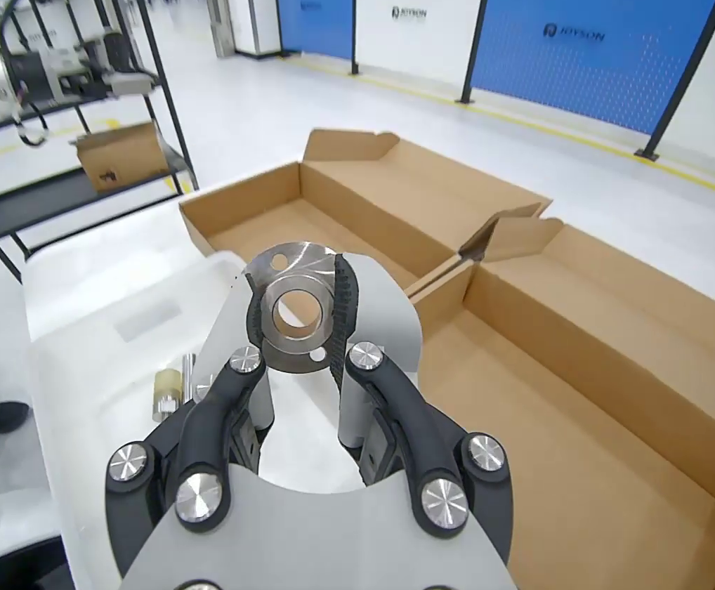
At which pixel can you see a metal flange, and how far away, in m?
(298, 263), 0.120 m

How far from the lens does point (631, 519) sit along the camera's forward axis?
279 millimetres

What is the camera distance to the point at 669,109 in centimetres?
208.6

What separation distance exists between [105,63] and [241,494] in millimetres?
525

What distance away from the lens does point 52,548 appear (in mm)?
483

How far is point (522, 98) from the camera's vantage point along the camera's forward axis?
2.762 metres

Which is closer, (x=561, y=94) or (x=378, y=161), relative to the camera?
(x=378, y=161)

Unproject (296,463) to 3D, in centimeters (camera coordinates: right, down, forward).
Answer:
(-5.7, 14.9, 30.3)

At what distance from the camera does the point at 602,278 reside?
1.551 ft

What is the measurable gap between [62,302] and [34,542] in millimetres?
393

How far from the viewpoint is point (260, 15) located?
358.9cm

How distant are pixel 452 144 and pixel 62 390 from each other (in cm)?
255.0

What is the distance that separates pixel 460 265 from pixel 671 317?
29.9 cm

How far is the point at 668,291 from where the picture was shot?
446 mm

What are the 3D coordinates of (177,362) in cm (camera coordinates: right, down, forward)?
(-20.3, 7.6, 36.5)

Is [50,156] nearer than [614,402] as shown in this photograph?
No

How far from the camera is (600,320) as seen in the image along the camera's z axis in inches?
14.09

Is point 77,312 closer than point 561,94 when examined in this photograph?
Yes
